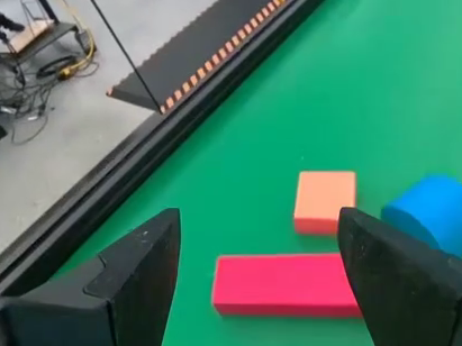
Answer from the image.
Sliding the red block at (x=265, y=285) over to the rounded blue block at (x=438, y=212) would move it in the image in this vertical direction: up.
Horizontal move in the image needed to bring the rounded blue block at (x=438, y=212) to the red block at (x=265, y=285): left.
